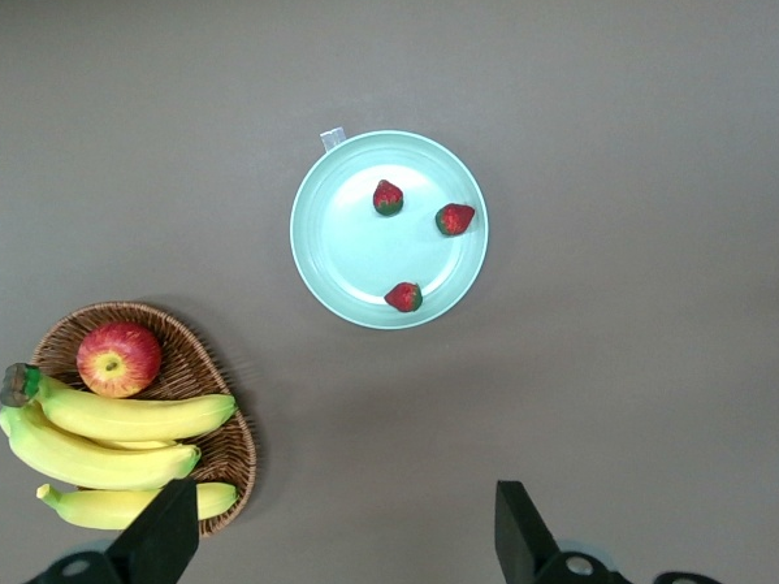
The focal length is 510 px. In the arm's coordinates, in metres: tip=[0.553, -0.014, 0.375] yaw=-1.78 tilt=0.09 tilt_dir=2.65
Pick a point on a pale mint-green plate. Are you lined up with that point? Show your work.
Pale mint-green plate: pixel (354, 252)
Spot straight below the gripper: (379, 297)
Error right in the picture ≈ -0.025 m
Error up in the picture ≈ 0.047 m
Picture right, in the arm's axes = (cos(yaw), sin(yaw)) = (cos(-1.78), sin(-1.78)) = (-0.208, -0.978)
Picture up, in the arm's axes = (-sin(yaw), cos(yaw)) = (0.978, -0.208)
Move = error right × picture right + error up × picture up = -0.025 × (-0.208, -0.978) + 0.047 × (0.978, -0.208) = (0.051, 0.015) m
Target = tip + move = (0.553, -0.014) + (0.051, 0.015) = (0.604, 0.001) m
Length of the move = √(0.051² + 0.015²) = 0.053 m
Lined up (within 0.02 m)? 0.053 ≥ 0.02, so no
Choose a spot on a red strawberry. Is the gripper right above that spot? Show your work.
Red strawberry: pixel (406, 295)
Spot straight below the gripper: (379, 297)
Error right in the picture ≈ 0.028 m
Error up in the picture ≈ 0.004 m
Picture right, in the arm's axes = (cos(yaw), sin(yaw)) = (cos(-1.78), sin(-1.78)) = (-0.208, -0.978)
Picture up, in the arm's axes = (-sin(yaw), cos(yaw)) = (0.978, -0.208)
Move = error right × picture right + error up × picture up = 0.028 × (-0.208, -0.978) + 0.004 × (0.978, -0.208) = (-0.002, -0.028) m
Target = tip + move = (0.553, -0.014) + (-0.002, -0.028) = (0.551, -0.042) m
Length of the move = √((-0.002)² + (-0.028)²) = 0.028 m
Lined up (within 0.02 m)? 0.028 ≥ 0.02, so no
